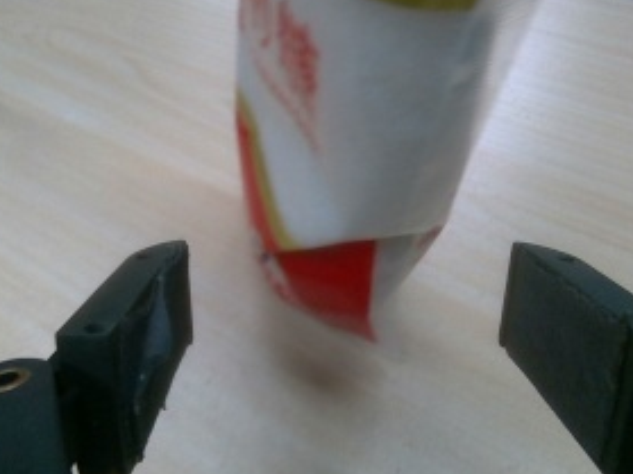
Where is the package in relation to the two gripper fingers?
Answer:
It is between the two gripper fingers, a little beyond their tips.
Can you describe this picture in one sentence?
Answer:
A blurry red and white package with gold trim appears between two dark gripper fingers above a pale wood-look surface.
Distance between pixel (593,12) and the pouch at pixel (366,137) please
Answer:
~39 centimetres
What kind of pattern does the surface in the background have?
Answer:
Light wood grain
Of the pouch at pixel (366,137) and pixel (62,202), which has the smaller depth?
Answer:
the pouch at pixel (366,137)
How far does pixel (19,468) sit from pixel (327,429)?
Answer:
~12 centimetres
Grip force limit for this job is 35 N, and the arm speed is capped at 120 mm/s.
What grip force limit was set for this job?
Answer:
35 N
